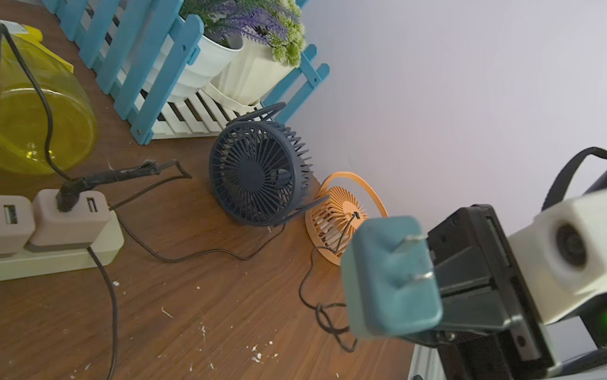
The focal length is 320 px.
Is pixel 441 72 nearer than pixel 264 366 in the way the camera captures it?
No

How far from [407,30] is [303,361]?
57.7cm

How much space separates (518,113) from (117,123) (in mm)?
643

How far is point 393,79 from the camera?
64.7cm

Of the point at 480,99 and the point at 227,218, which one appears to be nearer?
the point at 227,218

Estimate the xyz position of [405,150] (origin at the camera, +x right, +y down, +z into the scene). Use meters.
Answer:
(0.221, -0.076, 0.662)

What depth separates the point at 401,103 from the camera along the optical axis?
649mm

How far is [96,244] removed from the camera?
0.306 metres

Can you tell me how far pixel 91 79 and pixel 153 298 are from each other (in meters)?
0.280

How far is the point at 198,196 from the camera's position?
0.471 meters

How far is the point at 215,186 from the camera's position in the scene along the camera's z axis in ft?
1.550

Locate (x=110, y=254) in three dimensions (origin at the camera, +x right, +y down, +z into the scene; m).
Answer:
(-0.175, 0.056, 0.320)

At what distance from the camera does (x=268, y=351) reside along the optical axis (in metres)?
0.385

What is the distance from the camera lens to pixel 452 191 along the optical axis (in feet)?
2.079

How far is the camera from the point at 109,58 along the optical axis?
433mm

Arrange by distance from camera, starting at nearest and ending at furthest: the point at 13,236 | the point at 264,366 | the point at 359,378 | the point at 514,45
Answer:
1. the point at 13,236
2. the point at 264,366
3. the point at 359,378
4. the point at 514,45

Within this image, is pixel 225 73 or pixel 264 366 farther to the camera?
pixel 225 73

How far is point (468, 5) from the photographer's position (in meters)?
0.560

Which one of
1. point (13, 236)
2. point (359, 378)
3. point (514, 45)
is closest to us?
point (13, 236)

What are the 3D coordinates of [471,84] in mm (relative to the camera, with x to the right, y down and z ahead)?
(323, -188, 582)

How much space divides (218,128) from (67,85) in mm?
241

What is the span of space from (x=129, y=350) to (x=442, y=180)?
0.577m

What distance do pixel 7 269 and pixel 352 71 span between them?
1.972 ft
